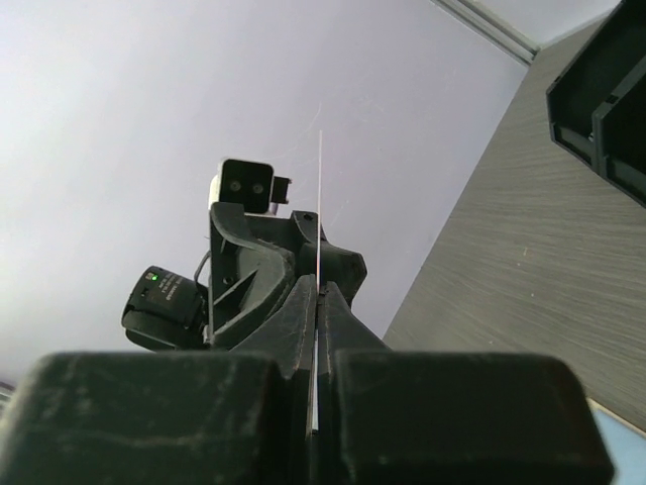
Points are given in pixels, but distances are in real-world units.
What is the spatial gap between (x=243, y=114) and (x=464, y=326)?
497 mm

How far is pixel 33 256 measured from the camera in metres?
0.660

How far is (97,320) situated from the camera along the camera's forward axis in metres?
0.692

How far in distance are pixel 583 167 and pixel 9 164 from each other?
837 millimetres

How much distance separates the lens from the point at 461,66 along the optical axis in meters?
0.737

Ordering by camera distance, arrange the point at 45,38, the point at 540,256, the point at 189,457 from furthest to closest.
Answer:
1. the point at 45,38
2. the point at 540,256
3. the point at 189,457

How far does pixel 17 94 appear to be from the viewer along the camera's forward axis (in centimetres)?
63.0

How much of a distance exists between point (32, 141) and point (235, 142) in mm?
326

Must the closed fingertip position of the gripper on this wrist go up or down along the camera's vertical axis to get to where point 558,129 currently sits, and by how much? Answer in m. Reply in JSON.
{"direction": "up", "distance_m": 0.152}

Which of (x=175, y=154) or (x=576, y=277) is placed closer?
(x=576, y=277)

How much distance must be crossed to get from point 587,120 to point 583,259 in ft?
0.583

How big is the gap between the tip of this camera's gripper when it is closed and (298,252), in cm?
12.1

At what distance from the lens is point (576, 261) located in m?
0.398

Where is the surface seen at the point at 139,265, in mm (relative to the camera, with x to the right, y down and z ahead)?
(-321, 40, 685)

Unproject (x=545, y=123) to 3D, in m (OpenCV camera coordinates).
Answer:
(0.321, -0.172, 0.569)

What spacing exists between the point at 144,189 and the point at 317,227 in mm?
498

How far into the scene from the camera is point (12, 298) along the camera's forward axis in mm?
662

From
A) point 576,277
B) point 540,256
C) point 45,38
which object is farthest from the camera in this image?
point 45,38

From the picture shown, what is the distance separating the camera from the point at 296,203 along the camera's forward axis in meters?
0.720

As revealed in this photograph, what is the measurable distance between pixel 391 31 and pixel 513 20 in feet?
0.695

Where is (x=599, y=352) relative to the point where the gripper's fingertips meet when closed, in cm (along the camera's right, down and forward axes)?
(23.5, 7.5, 18.1)

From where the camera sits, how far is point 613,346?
322 millimetres

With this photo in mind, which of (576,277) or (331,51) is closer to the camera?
(576,277)

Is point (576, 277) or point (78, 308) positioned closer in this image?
point (576, 277)

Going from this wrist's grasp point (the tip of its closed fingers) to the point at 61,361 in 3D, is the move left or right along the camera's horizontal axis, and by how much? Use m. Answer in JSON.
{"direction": "left", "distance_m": 0.020}

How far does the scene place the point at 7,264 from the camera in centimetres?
65.4

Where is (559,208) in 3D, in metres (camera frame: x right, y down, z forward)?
(0.275, -0.039, 0.458)
